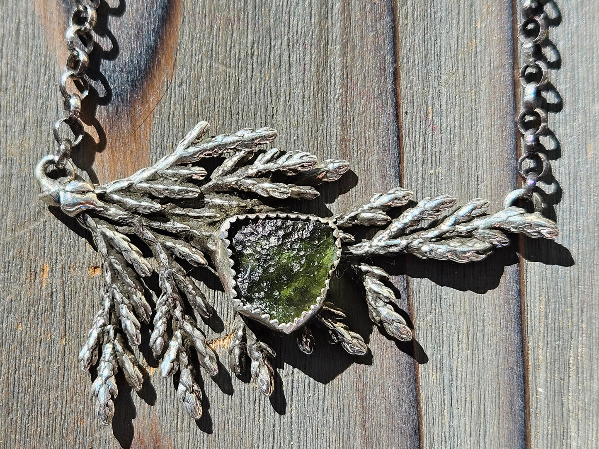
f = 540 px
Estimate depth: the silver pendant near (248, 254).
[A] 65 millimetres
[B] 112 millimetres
[A]
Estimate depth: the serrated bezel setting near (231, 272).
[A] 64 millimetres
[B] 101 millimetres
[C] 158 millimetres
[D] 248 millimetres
[A]
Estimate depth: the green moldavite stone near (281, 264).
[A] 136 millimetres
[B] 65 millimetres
[B]
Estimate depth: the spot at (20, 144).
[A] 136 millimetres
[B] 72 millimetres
[B]
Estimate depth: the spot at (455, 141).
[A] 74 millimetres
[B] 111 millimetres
[A]
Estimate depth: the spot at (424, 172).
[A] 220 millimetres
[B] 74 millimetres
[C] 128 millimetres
[B]
